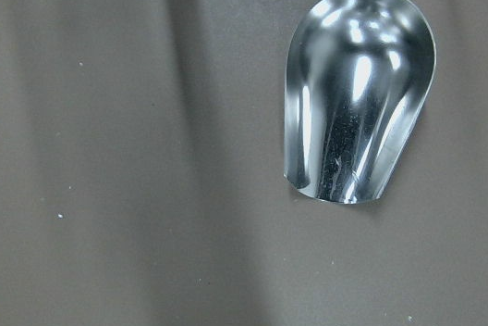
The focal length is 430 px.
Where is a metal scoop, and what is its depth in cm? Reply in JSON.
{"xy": [362, 54], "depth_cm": 28.6}
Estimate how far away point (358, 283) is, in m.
0.316
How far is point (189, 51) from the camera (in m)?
0.324
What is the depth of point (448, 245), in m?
0.312
